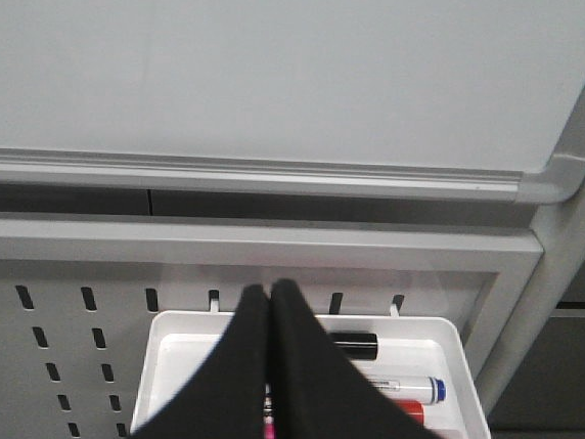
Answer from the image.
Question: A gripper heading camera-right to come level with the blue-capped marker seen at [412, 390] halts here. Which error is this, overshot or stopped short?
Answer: stopped short

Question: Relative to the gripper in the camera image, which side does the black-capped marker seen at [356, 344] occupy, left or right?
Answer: right

